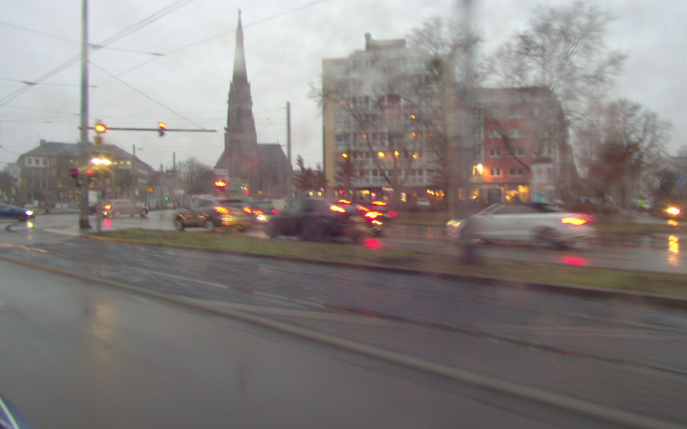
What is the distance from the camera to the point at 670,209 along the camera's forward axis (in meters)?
31.3

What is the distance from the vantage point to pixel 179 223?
20.9 metres

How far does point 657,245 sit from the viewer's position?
30.7 m

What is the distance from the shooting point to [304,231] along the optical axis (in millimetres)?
14649

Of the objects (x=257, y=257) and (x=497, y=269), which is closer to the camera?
(x=497, y=269)

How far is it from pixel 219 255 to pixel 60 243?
347 inches

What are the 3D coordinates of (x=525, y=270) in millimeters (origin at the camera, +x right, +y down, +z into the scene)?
(3427, 1016, 8270)

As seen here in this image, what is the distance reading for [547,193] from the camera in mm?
29299

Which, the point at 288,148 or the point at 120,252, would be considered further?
the point at 288,148

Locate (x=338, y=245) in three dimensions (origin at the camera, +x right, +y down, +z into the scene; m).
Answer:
(-0.14, 0.92, 13.81)

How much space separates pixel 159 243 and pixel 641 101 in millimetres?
32412

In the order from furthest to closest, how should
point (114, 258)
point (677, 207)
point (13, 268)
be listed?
point (677, 207) > point (114, 258) > point (13, 268)

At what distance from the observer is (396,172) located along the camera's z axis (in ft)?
174

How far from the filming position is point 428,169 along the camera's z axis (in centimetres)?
6619

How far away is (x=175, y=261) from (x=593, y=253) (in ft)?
35.7

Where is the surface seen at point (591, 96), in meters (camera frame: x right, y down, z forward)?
(24.21, -11.17, 41.86)

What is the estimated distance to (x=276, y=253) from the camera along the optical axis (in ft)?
37.3

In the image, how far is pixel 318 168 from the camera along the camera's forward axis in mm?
55070

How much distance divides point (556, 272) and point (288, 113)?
35255 mm

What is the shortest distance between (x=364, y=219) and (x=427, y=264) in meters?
5.58

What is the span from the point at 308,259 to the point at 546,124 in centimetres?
3569

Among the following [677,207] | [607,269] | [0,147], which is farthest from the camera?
[0,147]

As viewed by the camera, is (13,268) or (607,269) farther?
(13,268)
